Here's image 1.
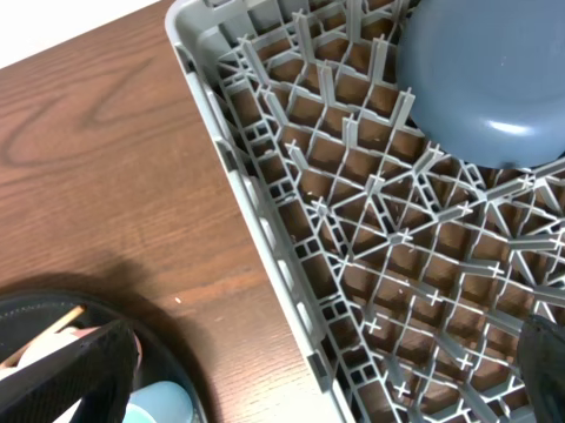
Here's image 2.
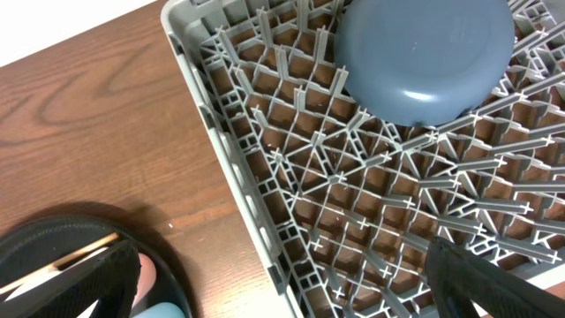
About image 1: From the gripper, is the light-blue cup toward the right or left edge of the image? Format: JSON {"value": "left"}
